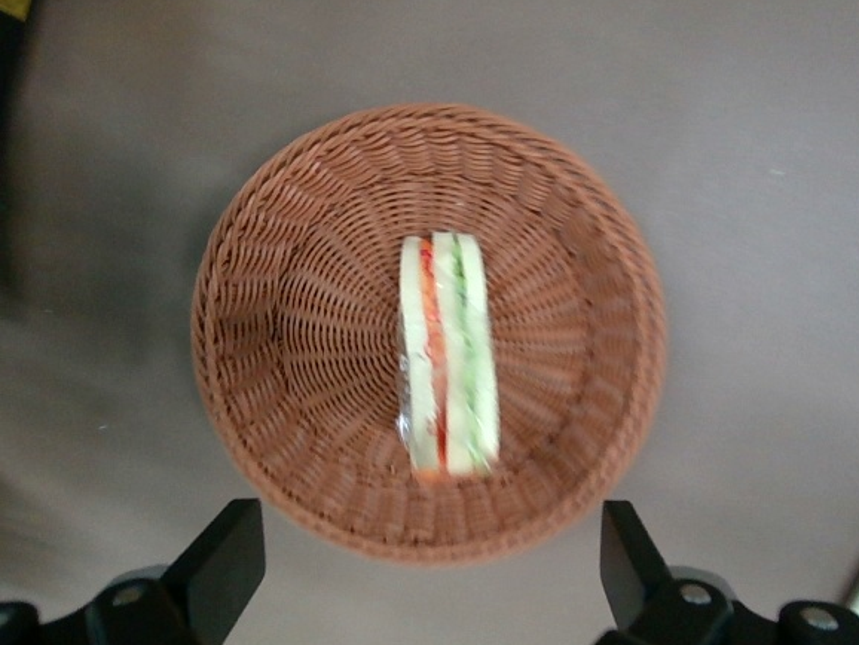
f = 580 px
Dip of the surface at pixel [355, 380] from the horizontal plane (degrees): 4 degrees
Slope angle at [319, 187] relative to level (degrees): 62 degrees
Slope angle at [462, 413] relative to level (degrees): 35 degrees
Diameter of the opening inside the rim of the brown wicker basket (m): 0.274 m
